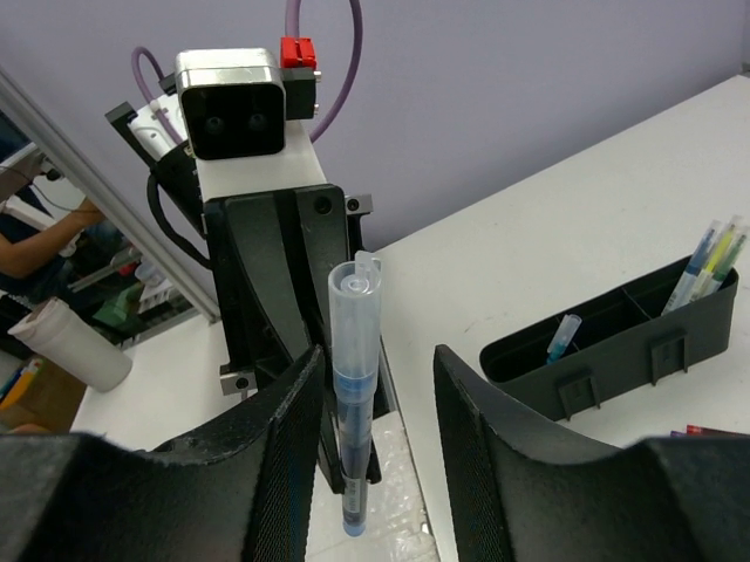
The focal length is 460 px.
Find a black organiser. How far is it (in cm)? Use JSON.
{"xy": [626, 345], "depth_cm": 41.6}
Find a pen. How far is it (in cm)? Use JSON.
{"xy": [681, 293], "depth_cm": 43.3}
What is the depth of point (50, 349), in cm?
76.8
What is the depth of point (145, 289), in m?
1.199
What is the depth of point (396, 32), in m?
0.658
